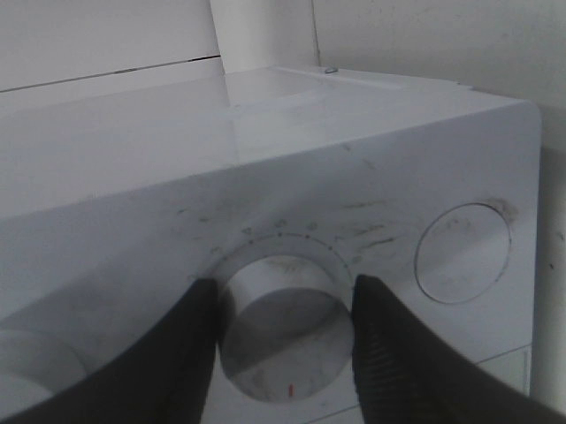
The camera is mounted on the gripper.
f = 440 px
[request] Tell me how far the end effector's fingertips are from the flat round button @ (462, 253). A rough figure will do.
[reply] 6 cm
